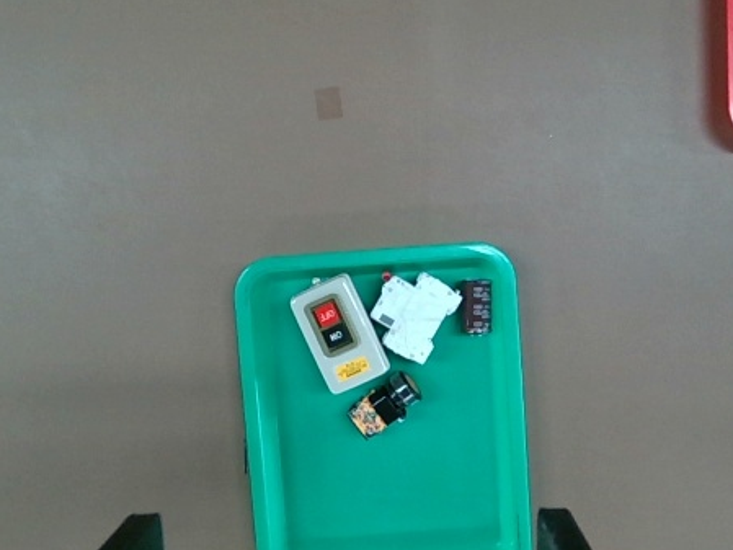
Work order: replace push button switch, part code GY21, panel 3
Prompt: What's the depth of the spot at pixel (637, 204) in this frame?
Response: Roughly 60.2 centimetres

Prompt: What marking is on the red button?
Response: It has the word OFF on it in light letters.

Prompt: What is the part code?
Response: GY21

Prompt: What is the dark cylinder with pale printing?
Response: A capacitor

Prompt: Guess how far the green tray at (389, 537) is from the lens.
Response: Roughly 62.8 centimetres

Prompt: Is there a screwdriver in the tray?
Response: No, there isn't.

